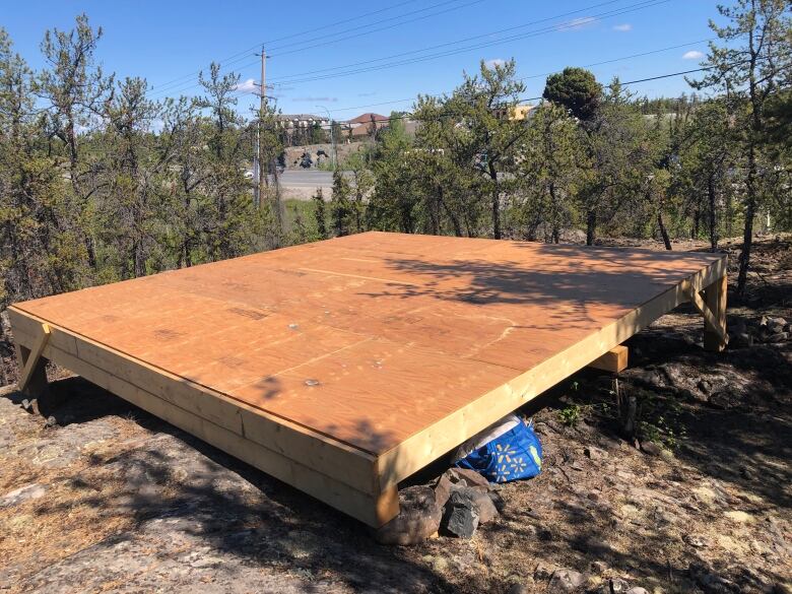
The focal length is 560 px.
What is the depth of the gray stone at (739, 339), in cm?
713.3
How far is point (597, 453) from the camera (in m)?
4.863
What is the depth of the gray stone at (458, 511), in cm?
339.8
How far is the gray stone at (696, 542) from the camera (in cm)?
364.9
